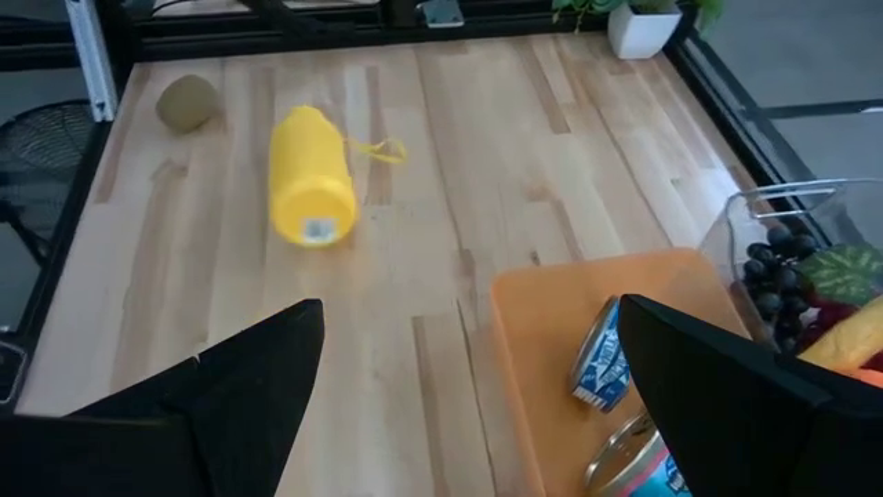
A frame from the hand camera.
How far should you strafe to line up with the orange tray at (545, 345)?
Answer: Right 8.1 cm.
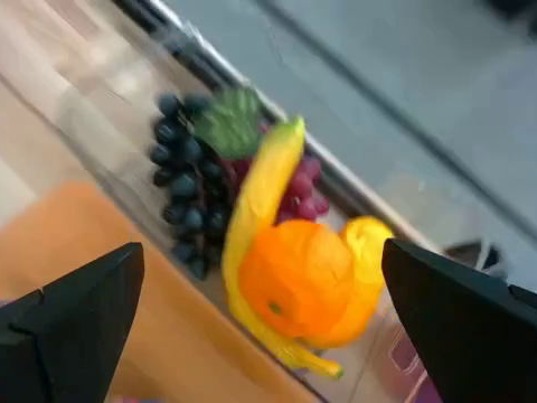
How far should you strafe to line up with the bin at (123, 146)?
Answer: Left 11.1 cm.
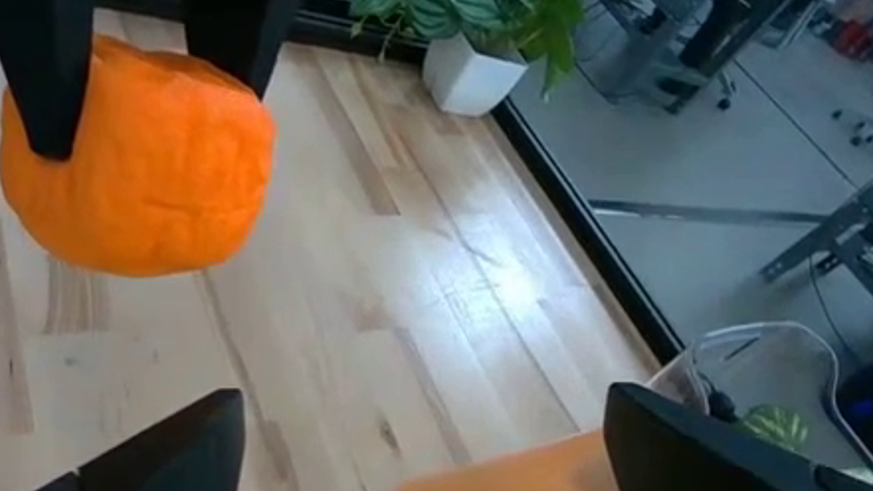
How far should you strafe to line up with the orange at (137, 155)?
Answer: Left 6.7 cm.
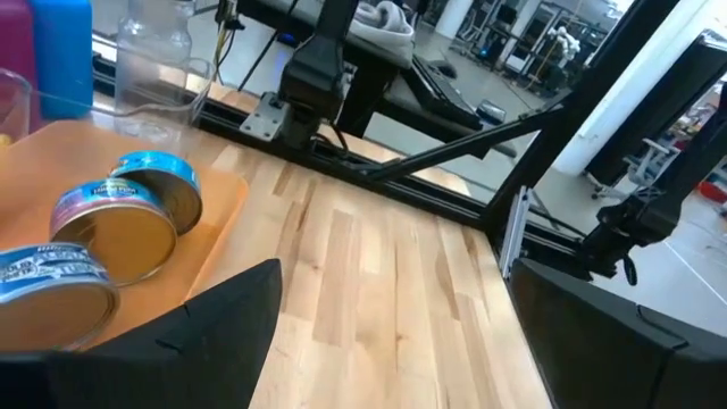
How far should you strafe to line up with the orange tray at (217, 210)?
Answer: Left 17.3 cm.
